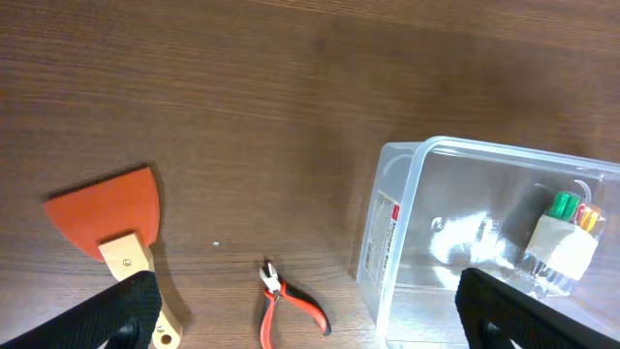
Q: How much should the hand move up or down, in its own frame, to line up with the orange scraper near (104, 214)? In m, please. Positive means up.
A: -0.088
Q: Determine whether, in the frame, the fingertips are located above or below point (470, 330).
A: above
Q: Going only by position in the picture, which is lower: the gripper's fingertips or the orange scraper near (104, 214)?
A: the gripper's fingertips
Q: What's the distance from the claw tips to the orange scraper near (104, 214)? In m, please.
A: 0.273
